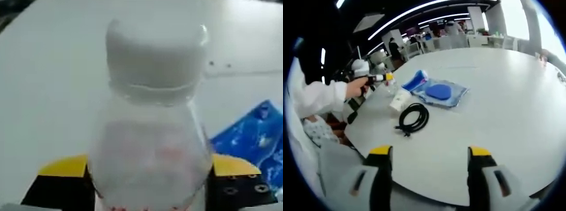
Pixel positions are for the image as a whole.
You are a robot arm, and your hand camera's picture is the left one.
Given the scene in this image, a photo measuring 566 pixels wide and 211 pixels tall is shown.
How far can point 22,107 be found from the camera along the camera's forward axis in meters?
0.278

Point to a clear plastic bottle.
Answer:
(148, 130)

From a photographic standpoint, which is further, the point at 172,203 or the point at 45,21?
the point at 45,21

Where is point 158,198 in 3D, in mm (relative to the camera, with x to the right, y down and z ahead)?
(7, 40, 87)

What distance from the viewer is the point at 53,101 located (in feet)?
0.964

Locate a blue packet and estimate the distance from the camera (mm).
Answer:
[263,139], 196 mm

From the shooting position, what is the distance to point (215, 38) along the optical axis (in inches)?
19.04

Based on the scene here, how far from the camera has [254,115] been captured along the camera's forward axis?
232 mm

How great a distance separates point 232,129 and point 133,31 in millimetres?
202

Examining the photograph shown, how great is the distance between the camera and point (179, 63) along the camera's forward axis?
64 millimetres

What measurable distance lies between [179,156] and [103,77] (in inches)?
10.99

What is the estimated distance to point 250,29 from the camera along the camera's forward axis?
55.0 cm

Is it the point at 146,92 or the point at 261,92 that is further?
the point at 261,92

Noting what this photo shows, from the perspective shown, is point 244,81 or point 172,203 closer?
point 172,203

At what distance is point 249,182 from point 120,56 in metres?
0.073

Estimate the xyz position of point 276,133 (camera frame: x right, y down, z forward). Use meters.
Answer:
(0.134, 0.034, 0.191)

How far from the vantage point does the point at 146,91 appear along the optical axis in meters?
0.070

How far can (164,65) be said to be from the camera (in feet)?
0.208

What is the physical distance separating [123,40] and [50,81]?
11.76 inches
